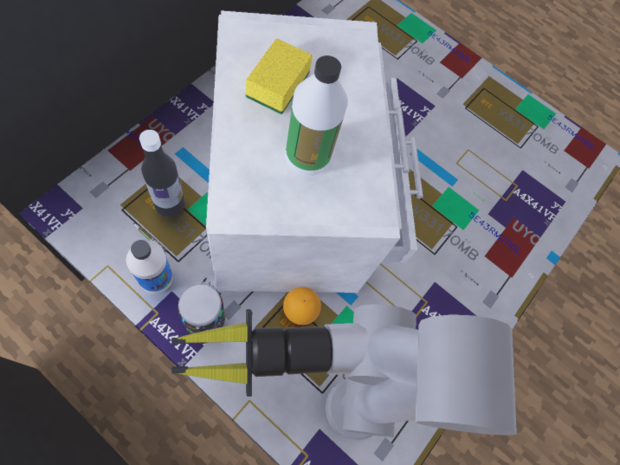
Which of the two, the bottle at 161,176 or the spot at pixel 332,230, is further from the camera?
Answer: The bottle at 161,176.
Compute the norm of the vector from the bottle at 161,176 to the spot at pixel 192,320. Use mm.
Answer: 254 mm.
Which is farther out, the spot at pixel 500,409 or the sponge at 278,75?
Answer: The sponge at 278,75.
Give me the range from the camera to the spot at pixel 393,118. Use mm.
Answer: 915 mm.
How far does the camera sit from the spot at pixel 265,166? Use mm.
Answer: 703 mm.
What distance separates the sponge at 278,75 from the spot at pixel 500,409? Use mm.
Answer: 554 mm.
